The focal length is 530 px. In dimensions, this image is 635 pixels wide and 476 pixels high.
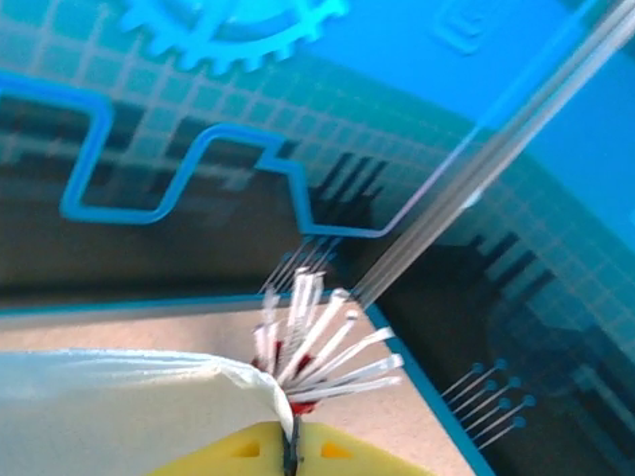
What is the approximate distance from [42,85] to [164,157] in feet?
0.51

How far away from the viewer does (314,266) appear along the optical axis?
0.94 meters

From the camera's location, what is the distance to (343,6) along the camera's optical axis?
0.55m

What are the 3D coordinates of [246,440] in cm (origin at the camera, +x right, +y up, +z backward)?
(-1.1, -3.1, -7.9)

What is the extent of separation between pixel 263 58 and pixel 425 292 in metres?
0.62

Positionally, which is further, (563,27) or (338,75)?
(563,27)

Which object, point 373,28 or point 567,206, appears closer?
point 373,28

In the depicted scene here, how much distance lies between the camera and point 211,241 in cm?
72.1

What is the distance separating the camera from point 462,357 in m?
0.97

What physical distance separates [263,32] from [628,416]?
749 mm

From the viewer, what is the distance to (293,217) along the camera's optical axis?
78.7 cm

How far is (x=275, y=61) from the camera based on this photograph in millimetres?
553

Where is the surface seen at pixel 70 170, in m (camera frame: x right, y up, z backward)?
(-0.247, 0.068, -0.510)

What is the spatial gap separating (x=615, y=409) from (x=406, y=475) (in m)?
0.89

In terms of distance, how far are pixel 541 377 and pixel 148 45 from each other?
778 mm

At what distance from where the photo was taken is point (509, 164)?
929 mm

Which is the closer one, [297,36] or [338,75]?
[297,36]

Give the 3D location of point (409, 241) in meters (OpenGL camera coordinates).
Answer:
(0.176, -0.007, -1.028)

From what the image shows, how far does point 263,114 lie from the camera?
60.0 cm

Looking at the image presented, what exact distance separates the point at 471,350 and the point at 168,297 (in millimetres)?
549

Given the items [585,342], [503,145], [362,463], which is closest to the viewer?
[362,463]

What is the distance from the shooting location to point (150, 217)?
621 mm

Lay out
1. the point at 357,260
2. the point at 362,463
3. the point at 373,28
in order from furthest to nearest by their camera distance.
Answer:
the point at 357,260 → the point at 373,28 → the point at 362,463
